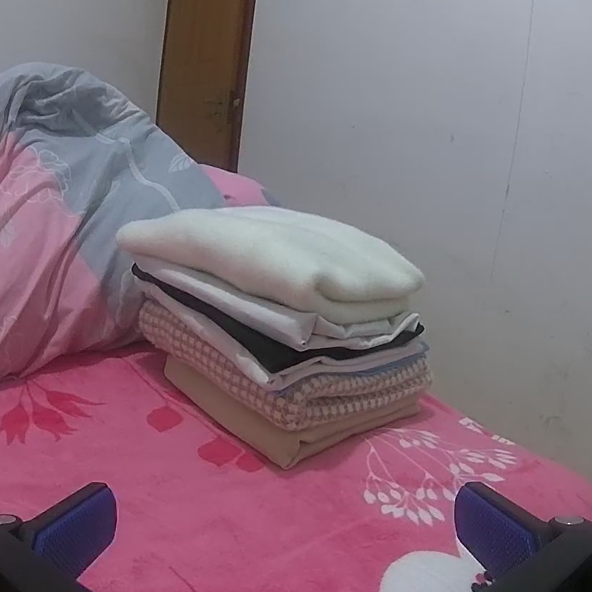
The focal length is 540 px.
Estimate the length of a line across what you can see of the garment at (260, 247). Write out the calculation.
Real size: about 28.3 cm
Edge pixels: (163, 216), (410, 295)
Size in the image = sqrt((410 - 163)^2 + (295 - 216)^2) = 259 px
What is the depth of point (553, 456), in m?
1.255
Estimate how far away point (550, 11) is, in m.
0.977
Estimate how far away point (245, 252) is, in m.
0.481
